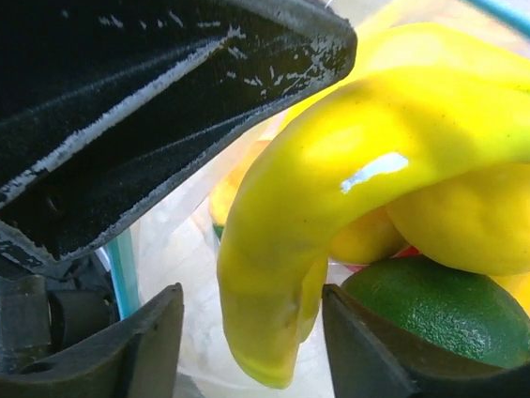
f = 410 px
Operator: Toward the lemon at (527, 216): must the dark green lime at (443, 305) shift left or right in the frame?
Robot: right
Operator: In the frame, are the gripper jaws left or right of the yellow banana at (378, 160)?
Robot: left
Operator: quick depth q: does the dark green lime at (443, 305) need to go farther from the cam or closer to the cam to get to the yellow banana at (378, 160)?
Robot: closer
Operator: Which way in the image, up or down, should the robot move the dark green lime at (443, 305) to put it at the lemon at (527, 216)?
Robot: up
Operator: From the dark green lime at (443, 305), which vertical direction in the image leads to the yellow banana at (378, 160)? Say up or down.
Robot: up
